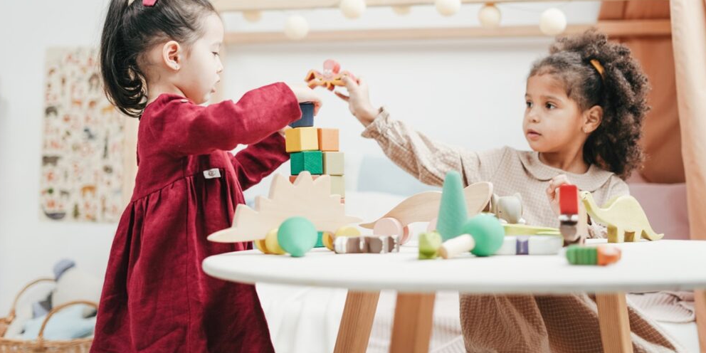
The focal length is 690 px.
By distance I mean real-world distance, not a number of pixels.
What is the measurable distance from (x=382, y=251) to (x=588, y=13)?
1.66 meters

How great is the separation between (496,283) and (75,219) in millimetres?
2226

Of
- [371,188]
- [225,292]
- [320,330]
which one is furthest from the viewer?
[371,188]

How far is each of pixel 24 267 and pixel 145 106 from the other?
1.72 m

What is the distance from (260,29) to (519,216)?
5.33 feet

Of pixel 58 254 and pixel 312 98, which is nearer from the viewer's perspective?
pixel 312 98

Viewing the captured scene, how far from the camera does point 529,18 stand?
2.18m

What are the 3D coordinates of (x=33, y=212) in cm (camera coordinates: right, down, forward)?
(-114, 13, 248)

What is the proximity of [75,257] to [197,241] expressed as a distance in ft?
5.68

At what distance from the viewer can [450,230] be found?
748mm

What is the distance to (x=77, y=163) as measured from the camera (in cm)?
243

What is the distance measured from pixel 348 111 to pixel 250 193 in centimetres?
42

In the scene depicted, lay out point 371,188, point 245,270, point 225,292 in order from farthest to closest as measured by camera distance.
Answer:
point 371,188 → point 225,292 → point 245,270

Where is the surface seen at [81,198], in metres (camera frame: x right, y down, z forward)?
(-0.95, 0.08, 2.43)

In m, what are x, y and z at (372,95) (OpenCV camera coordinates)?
(0.06, -0.27, 2.28)

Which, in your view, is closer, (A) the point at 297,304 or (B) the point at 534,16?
(A) the point at 297,304

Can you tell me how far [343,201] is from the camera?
3.11 ft

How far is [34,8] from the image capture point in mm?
2498

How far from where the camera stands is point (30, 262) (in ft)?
8.14

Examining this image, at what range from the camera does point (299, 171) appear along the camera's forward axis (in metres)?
0.96

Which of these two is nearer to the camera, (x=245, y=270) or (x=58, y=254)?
(x=245, y=270)

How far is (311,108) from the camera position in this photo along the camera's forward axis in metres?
0.98

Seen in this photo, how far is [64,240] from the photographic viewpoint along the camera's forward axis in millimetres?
2456
